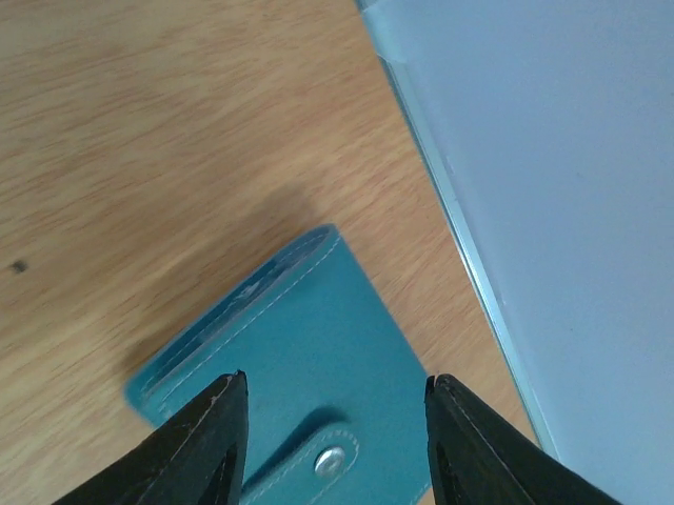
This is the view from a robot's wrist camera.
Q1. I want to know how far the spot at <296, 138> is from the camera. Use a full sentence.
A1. The distance from the camera to the spot at <296, 138> is 5.4 in.

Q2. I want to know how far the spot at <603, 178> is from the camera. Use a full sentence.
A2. The distance from the camera to the spot at <603, 178> is 5.9 in.

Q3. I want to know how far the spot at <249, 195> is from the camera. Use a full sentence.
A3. The distance from the camera to the spot at <249, 195> is 5.1 in.

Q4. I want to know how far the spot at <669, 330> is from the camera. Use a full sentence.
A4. The distance from the camera to the spot at <669, 330> is 6.6 in.

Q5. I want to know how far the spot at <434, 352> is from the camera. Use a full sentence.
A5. The distance from the camera to the spot at <434, 352> is 7.0 in.

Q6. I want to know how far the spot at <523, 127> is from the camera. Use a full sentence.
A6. The distance from the camera to the spot at <523, 127> is 6.4 in.

